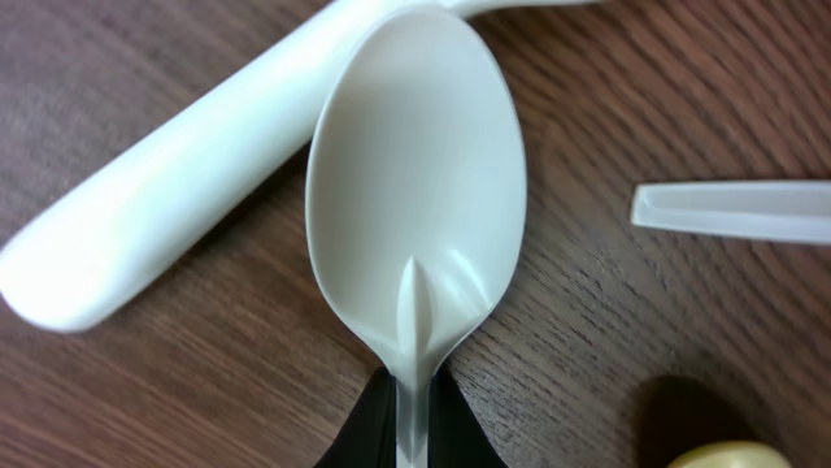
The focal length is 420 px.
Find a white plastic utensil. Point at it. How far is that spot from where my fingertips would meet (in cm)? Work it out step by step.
Where the fingertips would meet: at (410, 387), depth ≈ 9.5 cm
White plastic utensil: at (417, 181), depth ≈ 7.9 cm
Ahead = object depth − fingertip depth = 7.9 − 9.5 = -1.6 cm
Right of the fingertips ≈ 0.1 cm
Down from the fingertips ≈ -4.4 cm
Total distance = √(ahead² + right² + down²) = √((-1.6)² + 0.1² + (-4.4)²) = 4.7 cm
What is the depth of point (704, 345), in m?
0.091
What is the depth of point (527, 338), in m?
0.091
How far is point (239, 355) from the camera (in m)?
0.094
